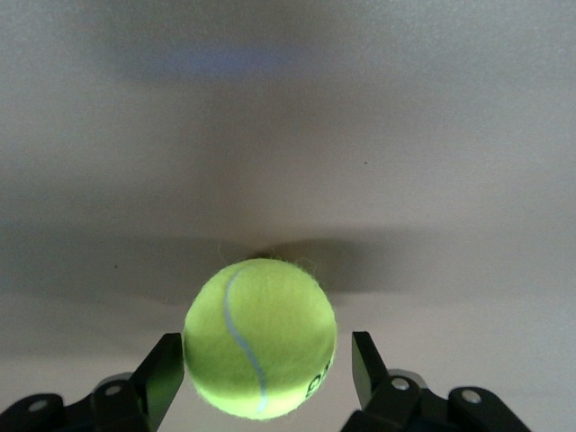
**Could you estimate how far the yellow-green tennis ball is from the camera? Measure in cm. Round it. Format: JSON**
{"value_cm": 13}

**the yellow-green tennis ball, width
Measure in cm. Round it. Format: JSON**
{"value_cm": 6}

